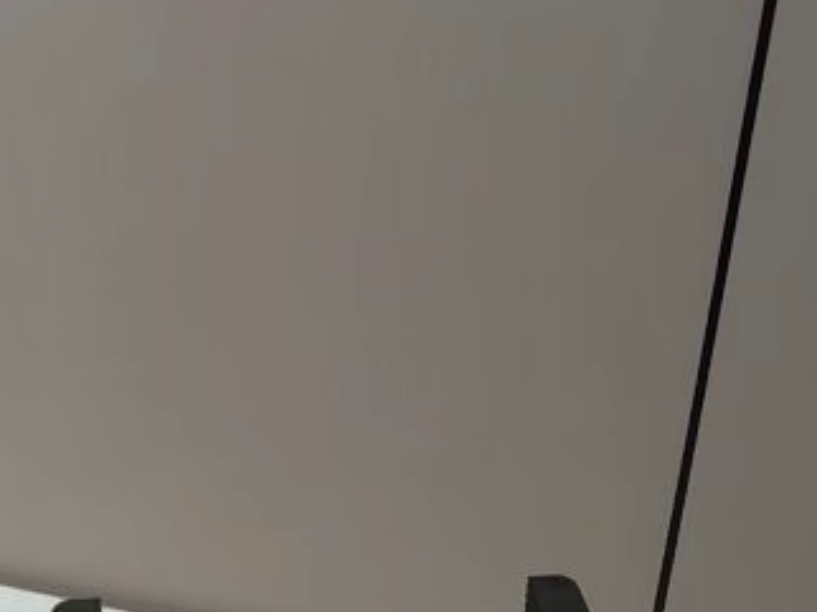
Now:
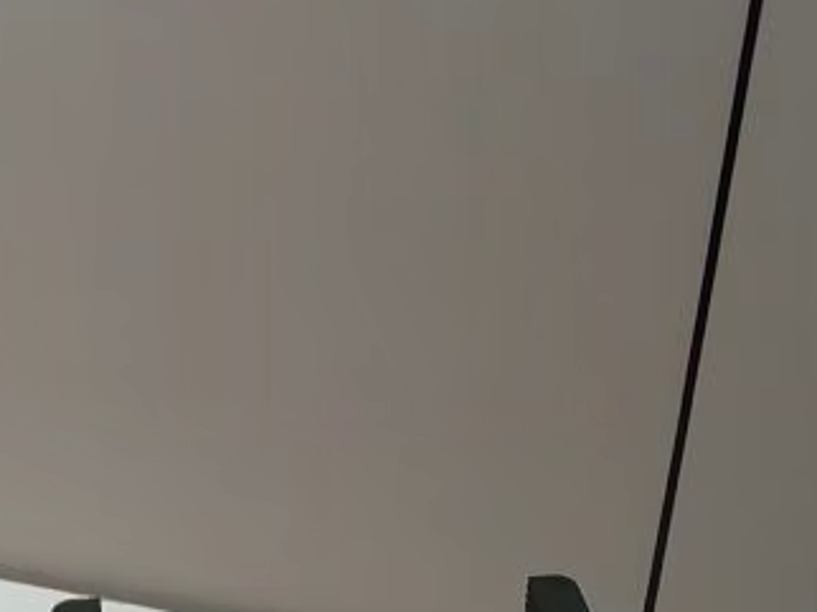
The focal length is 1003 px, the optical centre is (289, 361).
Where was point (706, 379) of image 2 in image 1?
[709, 397]
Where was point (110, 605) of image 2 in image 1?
[108, 609]
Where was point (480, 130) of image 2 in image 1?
[487, 149]
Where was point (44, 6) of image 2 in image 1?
[57, 21]
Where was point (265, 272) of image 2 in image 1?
[272, 286]
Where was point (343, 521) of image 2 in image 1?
[347, 533]
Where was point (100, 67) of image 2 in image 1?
[111, 82]
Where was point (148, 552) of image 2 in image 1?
[154, 560]
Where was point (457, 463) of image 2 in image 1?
[461, 477]
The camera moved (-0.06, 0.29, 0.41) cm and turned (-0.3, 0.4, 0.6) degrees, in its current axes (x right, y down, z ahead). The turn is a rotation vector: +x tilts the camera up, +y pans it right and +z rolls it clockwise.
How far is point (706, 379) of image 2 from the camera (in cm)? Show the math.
Match in image 1: (709, 397)
Lens distortion: small
Corrected for the turn = (709, 397) rotated by (0.3, -0.4, -0.6) degrees = (701, 387)
Disparity in y = 387 - 379 = 8 px, too small to triangulate
Estimated depth ≈ 37.2 cm
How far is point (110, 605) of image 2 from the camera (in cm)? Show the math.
Match in image 1: (108, 609)
Lens distortion: small
Corrected for the turn = (108, 609) rotated by (0.3, -0.4, -0.6) degrees = (104, 606)
Disparity in x = 104 - 110 = -6 px, too small to triangulate
Estimated depth ≈ 49.5 cm
